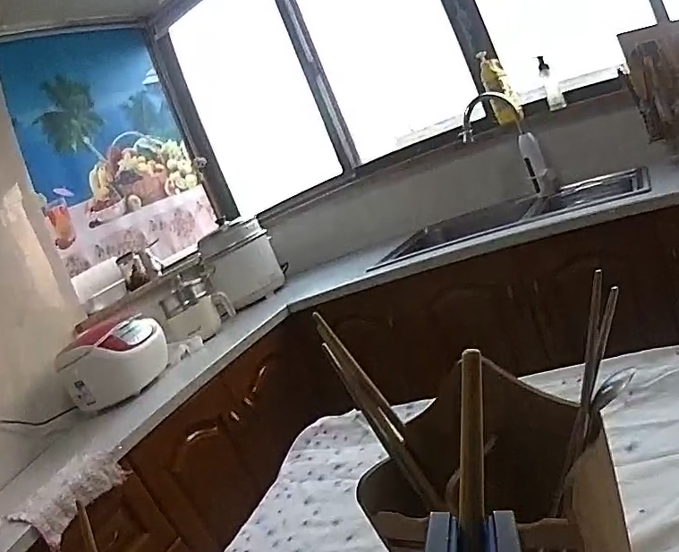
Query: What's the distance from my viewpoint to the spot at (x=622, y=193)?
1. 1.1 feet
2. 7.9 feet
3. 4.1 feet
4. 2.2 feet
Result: 3. 4.1 feet
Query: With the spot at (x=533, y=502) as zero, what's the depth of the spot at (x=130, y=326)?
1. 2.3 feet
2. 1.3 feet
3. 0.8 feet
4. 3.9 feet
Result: 4. 3.9 feet
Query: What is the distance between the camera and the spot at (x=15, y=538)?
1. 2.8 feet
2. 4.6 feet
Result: 1. 2.8 feet
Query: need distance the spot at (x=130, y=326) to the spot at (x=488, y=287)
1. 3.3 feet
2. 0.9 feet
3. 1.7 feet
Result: 1. 3.3 feet
